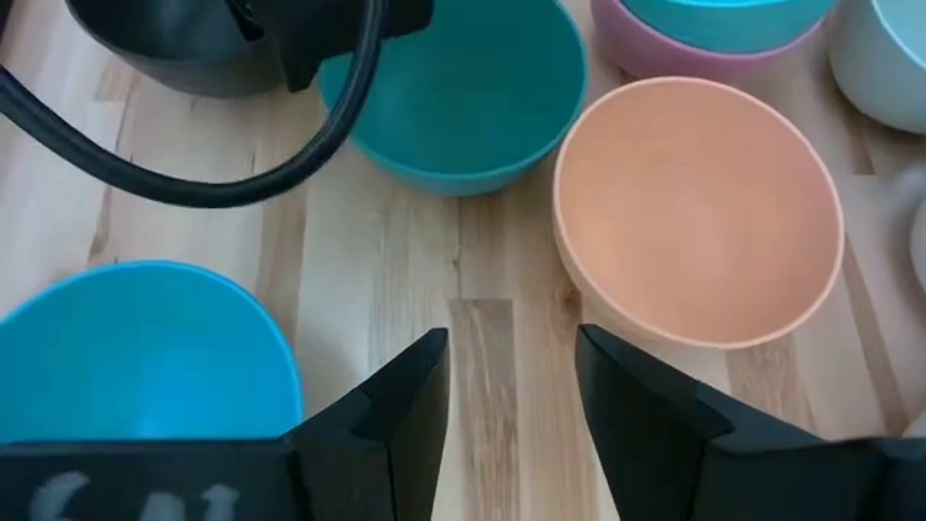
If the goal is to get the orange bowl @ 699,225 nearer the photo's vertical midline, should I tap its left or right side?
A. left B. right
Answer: B
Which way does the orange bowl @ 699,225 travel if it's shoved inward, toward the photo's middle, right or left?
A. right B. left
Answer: B
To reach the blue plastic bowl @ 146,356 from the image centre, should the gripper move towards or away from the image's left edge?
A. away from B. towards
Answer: B
